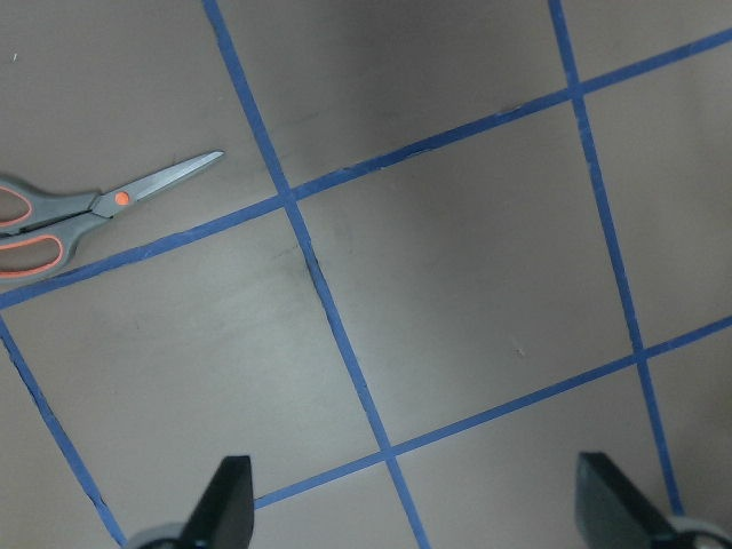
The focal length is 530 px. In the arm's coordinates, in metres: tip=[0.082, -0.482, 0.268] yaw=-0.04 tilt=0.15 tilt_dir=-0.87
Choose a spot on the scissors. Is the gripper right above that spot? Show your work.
Scissors: at (54, 220)
Spot straight below the gripper: (350, 275)
Error right in the picture ≈ -0.219 m
Error up in the picture ≈ 0.050 m
Picture right, in the arm's axes = (cos(yaw), sin(yaw)) = (cos(-0.04), sin(-0.04)) = (0.999, -0.040)
Picture up, in the arm's axes = (-sin(yaw), cos(yaw)) = (0.040, 0.999)
Move = error right × picture right + error up × picture up = -0.219 × (0.999, -0.040) + 0.050 × (0.040, 0.999) = (-0.217, 0.059) m
New position = tip + move = (0.082, -0.482) + (-0.217, 0.059) = (-0.135, -0.423) m
Distance to move = √((-0.217)² + 0.059²) = 0.225 m
Lined up (within 0.02 m)? 0.225 ≥ 0.02, so no
